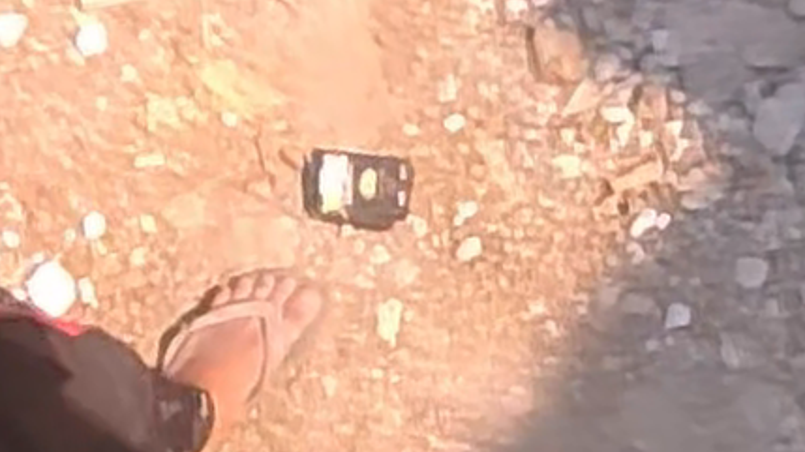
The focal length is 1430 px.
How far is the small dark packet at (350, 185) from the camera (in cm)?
151.1
